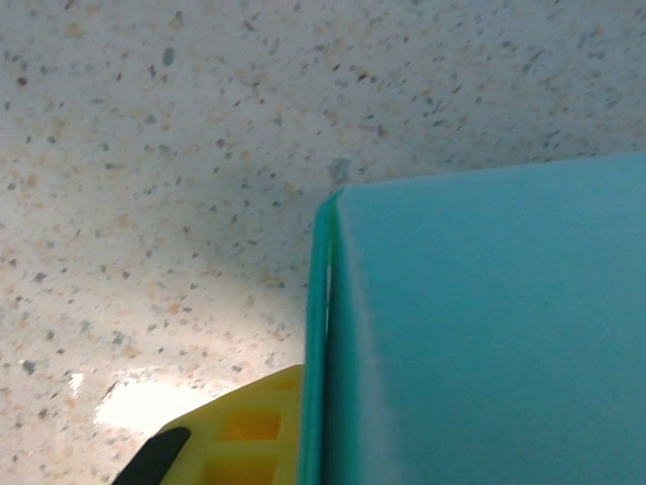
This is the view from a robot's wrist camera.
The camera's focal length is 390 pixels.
How far is it from the surface at (494, 121) over to the surface at (123, 429)? A rough figure will do. Say it as you would aloud.

Seventeen centimetres

What's the straight distance from the surface at (145, 169) over to the surface at (183, 66)? A rough figure will do. Say it as you would aloud.

Three centimetres

Estimate depth: the surface at (5, 231). A rough figure will do. Say it as you would aloud.

Twelve centimetres

Check whether the distance from the camera to the surface at (494, 121) exceeds 10 centimetres. Answer yes or no.

Yes

I'm wondering how far the surface at (107, 113) is from the surface at (317, 218). A rough figure will do. Say it as you would aloud.

Seven centimetres

So how far away from us is the surface at (123, 429) in this picture? A rough figure will do. Say it as you would aloud.

Thirteen centimetres

Are the camera and the surface at (107, 113) separated by more than 5.2 centimetres? Answer yes or no.

Yes

Where along the depth axis is the surface at (145, 169), counting from the camera? A rough figure will do. Say it as you would aloud.

Twelve centimetres

